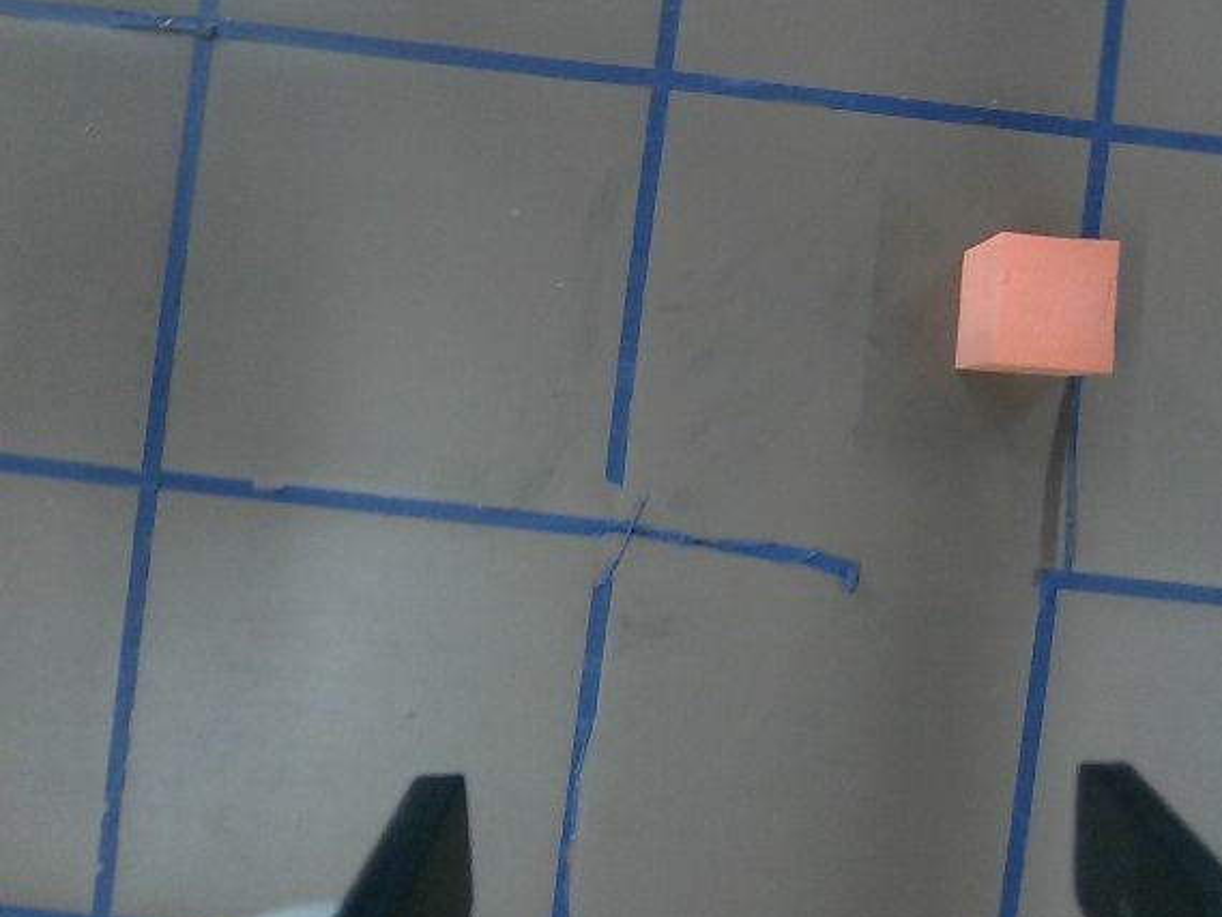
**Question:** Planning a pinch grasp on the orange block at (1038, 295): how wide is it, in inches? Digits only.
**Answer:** 3.0

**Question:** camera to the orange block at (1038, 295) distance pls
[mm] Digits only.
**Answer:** 470

